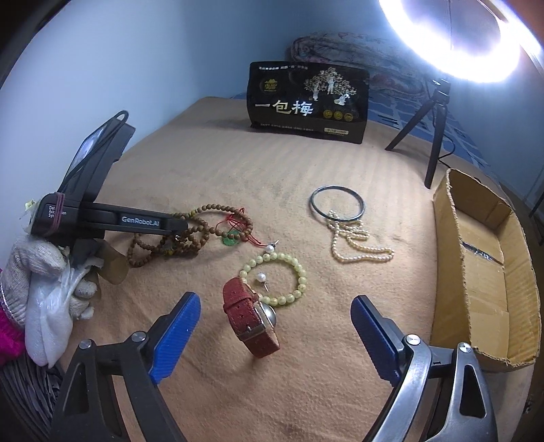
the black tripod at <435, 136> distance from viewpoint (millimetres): 252
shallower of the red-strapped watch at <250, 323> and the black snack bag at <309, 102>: red-strapped watch
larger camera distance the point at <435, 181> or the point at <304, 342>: point at <435, 181>
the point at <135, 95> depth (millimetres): 358
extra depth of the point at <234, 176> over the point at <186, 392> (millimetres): 171
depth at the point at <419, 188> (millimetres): 285
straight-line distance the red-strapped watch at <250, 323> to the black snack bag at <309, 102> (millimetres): 384
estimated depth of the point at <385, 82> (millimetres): 721
